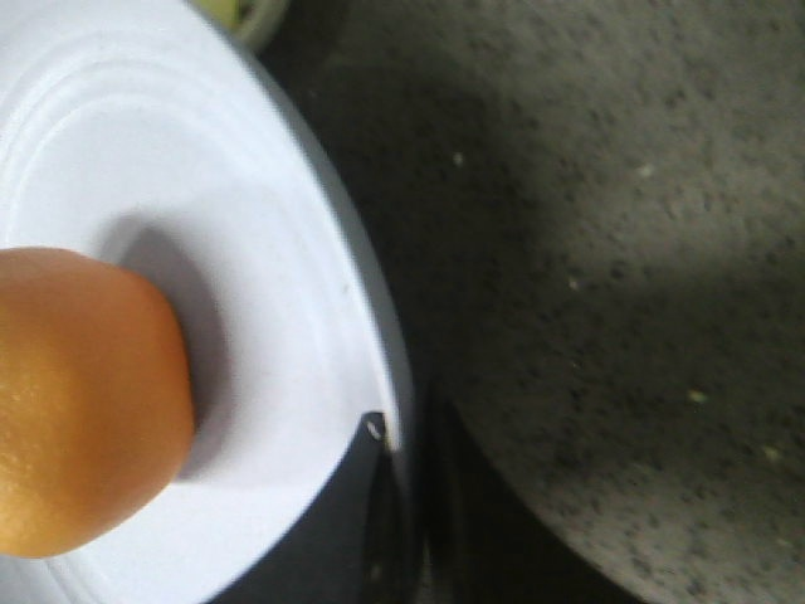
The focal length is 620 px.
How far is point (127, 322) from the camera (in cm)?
14.7
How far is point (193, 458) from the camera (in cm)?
16.5
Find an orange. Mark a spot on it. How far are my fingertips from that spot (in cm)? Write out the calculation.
Where the fingertips would meet: pixel (414, 457), depth ≈ 11.7 cm
Orange: pixel (96, 412), depth ≈ 13.3 cm
Forward = object depth - fingertip depth = 13.3 - 11.7 = 1.6 cm
Right of the fingertips ≈ -6.7 cm
Down from the fingertips ≈ -0.5 cm
Total distance = sqrt(forward^2 + right^2 + down^2) = sqrt(1.6^2 + (-6.7)^2 + (-0.5)^2) = 6.9 cm
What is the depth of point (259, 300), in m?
0.149
